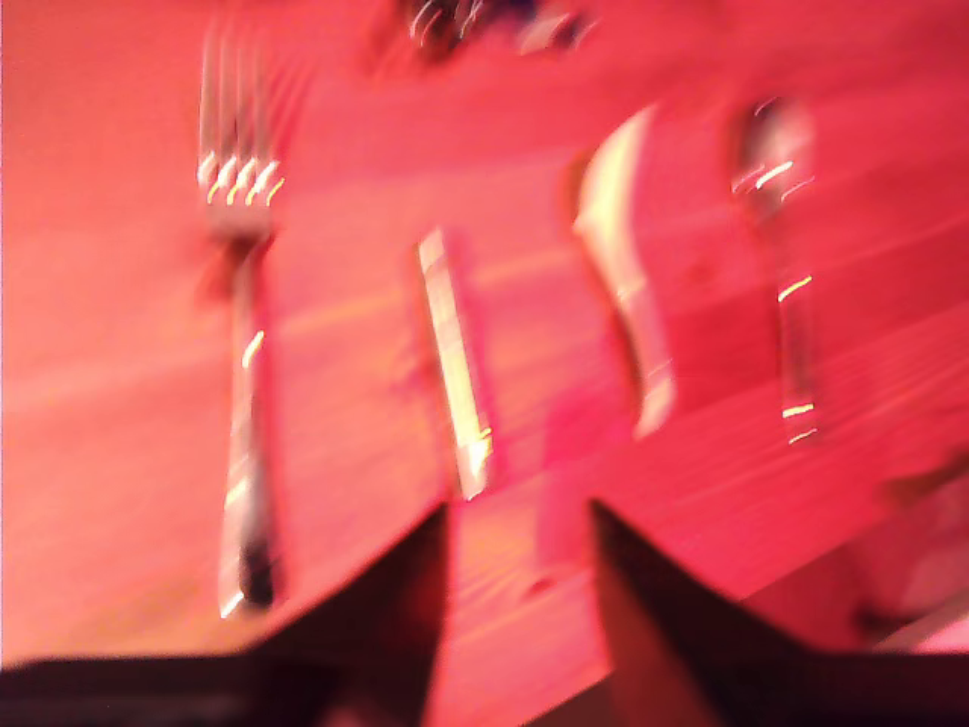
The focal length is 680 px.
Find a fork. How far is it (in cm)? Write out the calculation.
Pixel: (239, 180)
Edges: (234, 46), (262, 606)
Size in pixels = sqrt((262 - 234)^2 + (606 - 46)^2) = 561 px
Actual size ≈ 23.2 cm
Distance = focal length * actual size / size in pixels = 680 * 23.2 / 561 = 28.1 cm
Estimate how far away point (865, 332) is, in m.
0.390
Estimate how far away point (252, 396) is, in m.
0.266
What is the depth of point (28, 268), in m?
0.250
